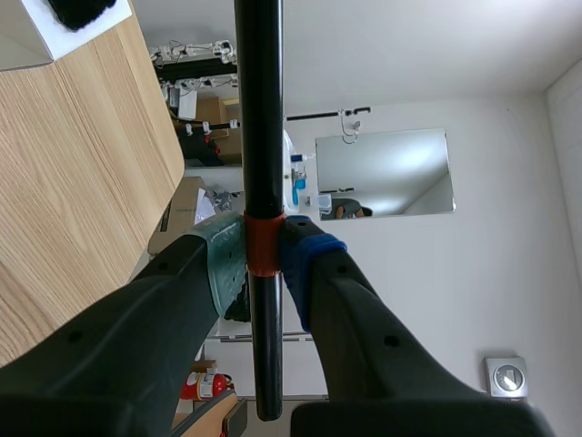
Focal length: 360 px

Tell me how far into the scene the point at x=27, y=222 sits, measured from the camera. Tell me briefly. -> Close to 32 cm.
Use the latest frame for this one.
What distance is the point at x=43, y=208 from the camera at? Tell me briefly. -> I'd say 34 cm.
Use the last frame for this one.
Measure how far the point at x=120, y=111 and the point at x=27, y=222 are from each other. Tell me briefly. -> That's roughly 22 cm.
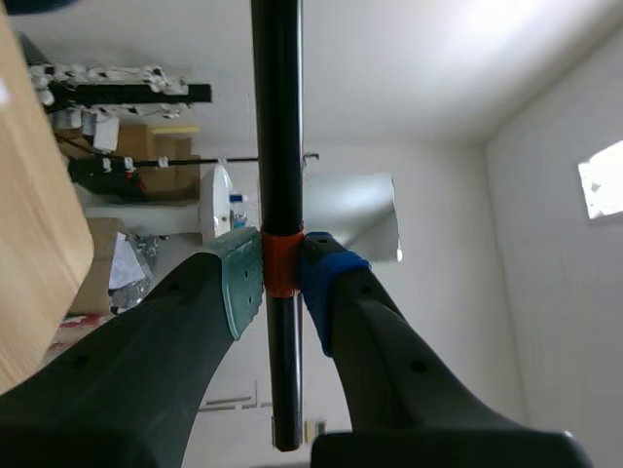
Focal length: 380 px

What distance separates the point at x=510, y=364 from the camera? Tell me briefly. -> 262 cm or so.
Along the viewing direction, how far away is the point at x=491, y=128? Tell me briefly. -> Roughly 261 cm.
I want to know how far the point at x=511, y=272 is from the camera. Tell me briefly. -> Estimated at 263 cm.
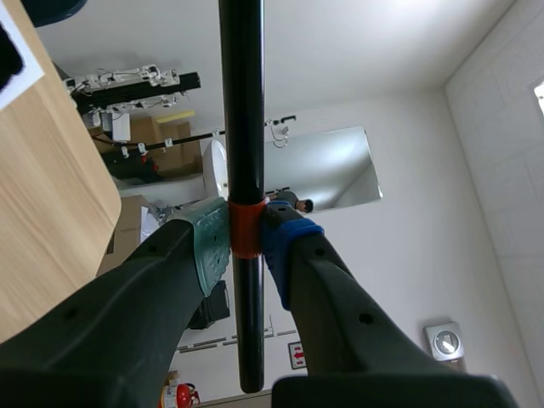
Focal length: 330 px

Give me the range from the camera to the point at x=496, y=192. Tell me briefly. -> Its depth is about 238 cm.
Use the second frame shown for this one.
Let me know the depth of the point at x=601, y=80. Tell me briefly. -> About 181 cm from the camera.
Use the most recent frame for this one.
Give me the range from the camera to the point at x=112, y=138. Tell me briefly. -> Roughly 200 cm.
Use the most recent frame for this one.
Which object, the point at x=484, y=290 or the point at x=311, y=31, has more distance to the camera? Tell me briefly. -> The point at x=484, y=290, by depth.
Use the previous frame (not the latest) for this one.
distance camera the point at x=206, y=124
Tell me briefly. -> Estimated at 229 cm.
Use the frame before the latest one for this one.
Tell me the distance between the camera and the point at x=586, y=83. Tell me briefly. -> The point at x=586, y=83 sits about 189 cm away.
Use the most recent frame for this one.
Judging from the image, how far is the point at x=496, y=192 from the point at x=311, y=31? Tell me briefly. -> Around 173 cm.
